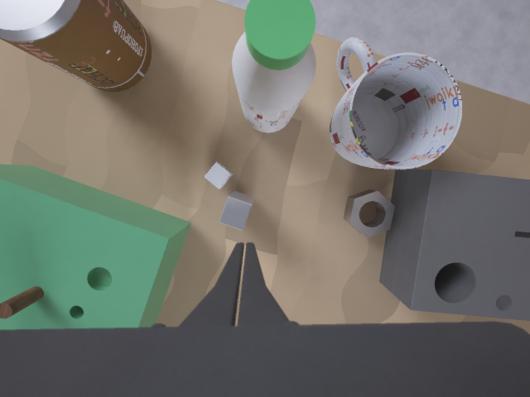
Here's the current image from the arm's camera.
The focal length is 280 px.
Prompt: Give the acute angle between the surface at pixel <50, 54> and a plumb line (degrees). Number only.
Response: 0

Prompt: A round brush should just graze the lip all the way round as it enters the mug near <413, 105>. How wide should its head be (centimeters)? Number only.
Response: 7.5

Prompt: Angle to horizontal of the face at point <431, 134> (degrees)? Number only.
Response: 88

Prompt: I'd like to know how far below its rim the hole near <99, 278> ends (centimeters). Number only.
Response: 0.7

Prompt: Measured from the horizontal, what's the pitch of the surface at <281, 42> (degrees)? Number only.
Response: 0

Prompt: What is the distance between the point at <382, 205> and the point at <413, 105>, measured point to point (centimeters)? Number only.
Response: 9.1

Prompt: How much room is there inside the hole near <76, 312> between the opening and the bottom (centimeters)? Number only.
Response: 0.9

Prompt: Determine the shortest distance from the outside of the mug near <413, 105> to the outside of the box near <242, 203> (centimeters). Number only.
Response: 8.6

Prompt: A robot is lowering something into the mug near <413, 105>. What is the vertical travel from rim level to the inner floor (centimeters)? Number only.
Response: 7.7

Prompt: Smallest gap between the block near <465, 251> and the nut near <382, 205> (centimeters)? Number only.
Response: 0.5

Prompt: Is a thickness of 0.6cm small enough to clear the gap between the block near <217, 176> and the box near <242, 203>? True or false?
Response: True

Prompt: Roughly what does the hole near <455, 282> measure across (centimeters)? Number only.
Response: 3.4

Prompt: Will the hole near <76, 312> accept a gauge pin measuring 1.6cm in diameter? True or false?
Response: False

